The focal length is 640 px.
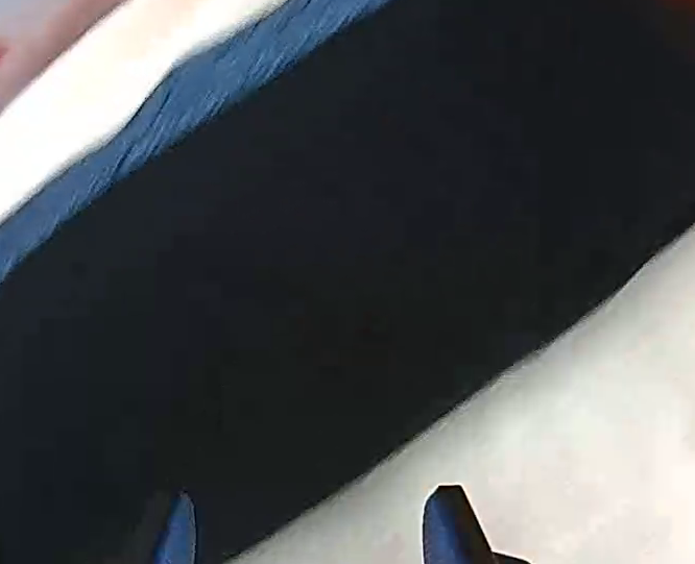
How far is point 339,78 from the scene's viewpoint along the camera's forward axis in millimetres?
204

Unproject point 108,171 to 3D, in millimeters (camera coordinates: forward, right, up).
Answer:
(233, -91, 44)

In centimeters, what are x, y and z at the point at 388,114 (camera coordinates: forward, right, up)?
(19.2, 1.3, 5.1)

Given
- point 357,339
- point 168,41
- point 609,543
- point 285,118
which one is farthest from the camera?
point 168,41

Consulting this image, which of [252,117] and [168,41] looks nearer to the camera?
[252,117]

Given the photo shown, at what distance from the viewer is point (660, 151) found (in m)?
0.155

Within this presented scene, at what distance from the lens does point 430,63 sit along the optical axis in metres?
0.192

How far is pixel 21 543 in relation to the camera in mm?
193

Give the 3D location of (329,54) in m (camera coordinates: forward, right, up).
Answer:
(0.210, -0.005, 0.078)

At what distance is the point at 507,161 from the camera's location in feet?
0.565

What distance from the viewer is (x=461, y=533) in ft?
0.313

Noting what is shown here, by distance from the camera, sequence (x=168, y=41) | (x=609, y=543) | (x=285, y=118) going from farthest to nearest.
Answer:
(x=168, y=41) → (x=285, y=118) → (x=609, y=543)

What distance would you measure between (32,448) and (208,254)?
0.095m

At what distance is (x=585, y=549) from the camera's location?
134mm

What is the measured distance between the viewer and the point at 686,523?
0.127 meters

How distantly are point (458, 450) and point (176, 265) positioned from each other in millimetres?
108

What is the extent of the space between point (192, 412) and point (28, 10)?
0.720 ft

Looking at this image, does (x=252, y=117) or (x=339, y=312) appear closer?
(x=339, y=312)

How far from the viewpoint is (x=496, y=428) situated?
5.99 inches

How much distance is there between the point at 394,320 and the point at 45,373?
13.0 centimetres

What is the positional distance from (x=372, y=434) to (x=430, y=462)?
0.017 metres

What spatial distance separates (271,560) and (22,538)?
101 mm

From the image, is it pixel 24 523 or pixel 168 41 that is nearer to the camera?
pixel 24 523
